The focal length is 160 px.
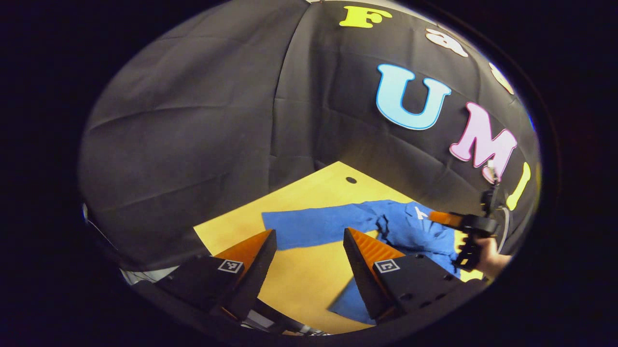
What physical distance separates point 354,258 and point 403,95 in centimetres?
61.8

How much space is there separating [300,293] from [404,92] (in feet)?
2.434

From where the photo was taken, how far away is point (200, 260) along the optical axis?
68 millimetres

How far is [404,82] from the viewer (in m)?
0.376

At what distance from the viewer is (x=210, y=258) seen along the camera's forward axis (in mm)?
72

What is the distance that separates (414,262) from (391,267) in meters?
0.017

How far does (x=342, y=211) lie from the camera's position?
0.410 meters

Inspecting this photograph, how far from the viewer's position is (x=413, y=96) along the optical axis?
1.275 feet

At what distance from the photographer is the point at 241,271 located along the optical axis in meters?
0.068

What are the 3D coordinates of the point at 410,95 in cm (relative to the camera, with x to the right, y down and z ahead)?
(37.7, -34.9, 39.5)

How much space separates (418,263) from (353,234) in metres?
0.076

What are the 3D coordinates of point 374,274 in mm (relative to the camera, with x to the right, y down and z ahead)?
(39, 64, 67)

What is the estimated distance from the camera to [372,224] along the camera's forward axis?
0.385 metres

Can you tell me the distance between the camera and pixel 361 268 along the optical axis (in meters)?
0.087

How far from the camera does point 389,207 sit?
427 mm

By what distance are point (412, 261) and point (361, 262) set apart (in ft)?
0.122

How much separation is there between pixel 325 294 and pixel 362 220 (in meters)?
0.246

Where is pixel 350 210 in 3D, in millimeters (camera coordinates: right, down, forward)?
(120, 103, 417)
